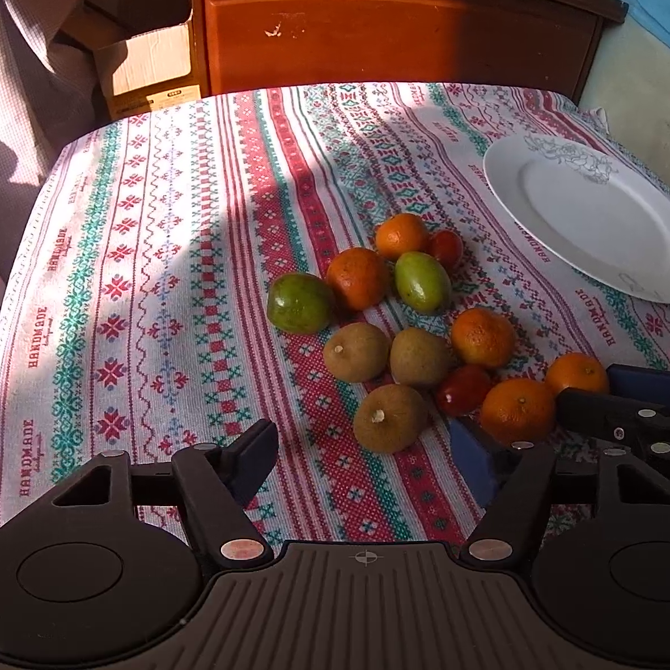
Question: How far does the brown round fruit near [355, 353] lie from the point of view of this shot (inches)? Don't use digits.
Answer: seven inches

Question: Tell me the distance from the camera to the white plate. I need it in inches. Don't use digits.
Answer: twelve inches

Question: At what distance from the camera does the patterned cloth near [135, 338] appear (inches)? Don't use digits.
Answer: eight inches

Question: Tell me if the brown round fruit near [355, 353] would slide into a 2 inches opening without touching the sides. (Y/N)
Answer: Y

